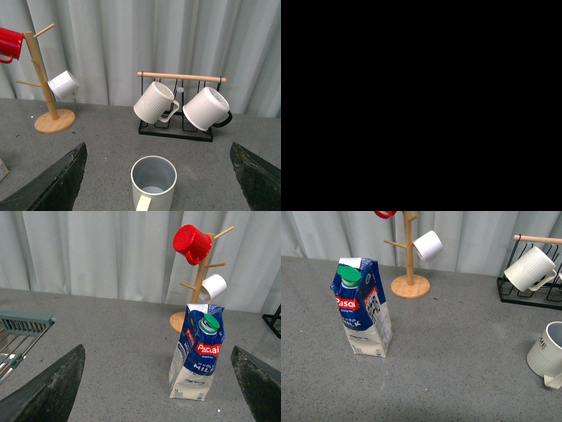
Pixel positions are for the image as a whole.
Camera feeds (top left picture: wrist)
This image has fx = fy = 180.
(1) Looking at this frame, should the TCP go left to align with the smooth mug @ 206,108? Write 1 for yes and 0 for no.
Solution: 0
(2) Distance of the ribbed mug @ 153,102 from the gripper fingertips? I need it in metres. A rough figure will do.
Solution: 0.37 m
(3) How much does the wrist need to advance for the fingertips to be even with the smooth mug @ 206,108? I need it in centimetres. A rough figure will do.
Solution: 30 cm
